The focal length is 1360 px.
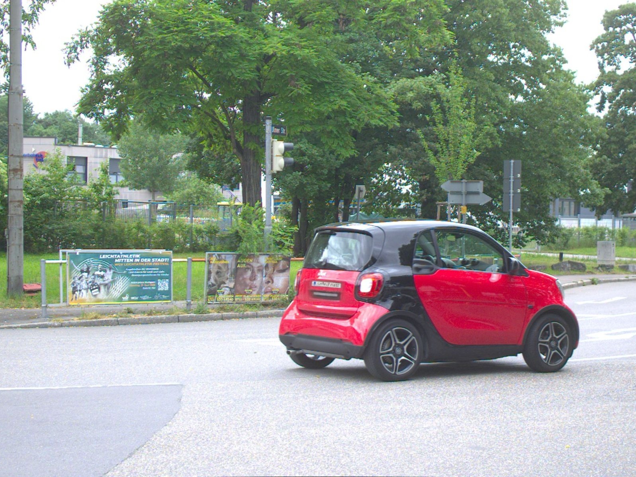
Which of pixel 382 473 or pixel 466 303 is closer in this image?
pixel 382 473

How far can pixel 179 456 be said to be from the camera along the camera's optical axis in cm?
870

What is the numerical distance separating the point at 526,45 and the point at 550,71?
132 centimetres

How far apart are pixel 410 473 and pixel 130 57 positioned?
23910 millimetres

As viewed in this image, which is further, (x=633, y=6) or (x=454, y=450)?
(x=633, y=6)

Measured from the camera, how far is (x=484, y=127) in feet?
141

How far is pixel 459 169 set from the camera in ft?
141

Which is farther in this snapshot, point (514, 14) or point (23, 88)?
point (514, 14)

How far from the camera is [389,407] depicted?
11046 millimetres

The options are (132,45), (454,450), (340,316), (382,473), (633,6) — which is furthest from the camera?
(633,6)

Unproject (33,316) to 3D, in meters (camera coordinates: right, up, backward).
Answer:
(-4.75, -1.29, -22.73)

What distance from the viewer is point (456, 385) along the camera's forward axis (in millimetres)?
12627

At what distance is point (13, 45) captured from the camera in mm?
28596

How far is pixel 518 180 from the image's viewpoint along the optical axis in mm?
44695

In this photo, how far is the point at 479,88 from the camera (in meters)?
46.4

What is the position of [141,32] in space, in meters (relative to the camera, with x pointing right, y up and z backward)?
(-3.75, 4.35, -28.97)

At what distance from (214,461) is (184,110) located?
20900 mm

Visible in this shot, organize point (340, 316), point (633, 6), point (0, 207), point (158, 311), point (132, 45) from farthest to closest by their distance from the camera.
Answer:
point (633, 6) > point (0, 207) > point (132, 45) > point (158, 311) > point (340, 316)

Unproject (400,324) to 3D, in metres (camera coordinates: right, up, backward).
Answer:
(0.76, -0.80, -12.67)

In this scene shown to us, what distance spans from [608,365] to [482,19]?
33.6 meters

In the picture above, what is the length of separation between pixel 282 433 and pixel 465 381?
11.9 ft

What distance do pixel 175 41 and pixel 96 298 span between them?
7534mm

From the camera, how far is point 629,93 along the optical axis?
6090cm
